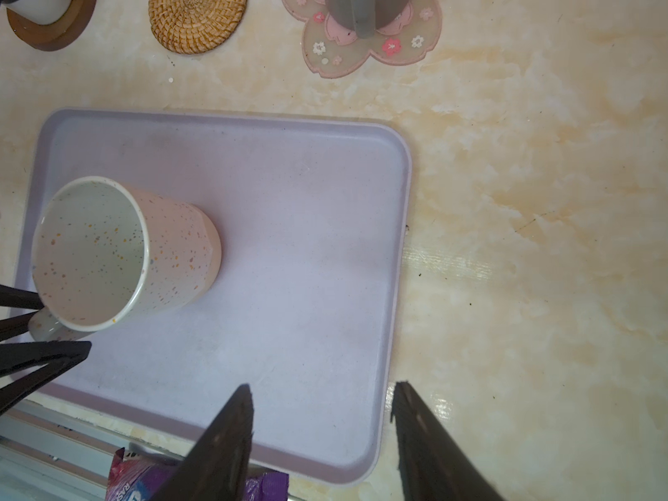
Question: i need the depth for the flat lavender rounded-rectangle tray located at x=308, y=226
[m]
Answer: About 0.243 m.

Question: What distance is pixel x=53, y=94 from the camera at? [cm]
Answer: About 29.3 cm.

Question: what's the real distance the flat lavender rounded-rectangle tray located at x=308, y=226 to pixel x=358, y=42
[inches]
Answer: About 6.2 in.

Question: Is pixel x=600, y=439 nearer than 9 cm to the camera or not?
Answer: No.

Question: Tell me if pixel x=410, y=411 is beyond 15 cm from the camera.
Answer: No.

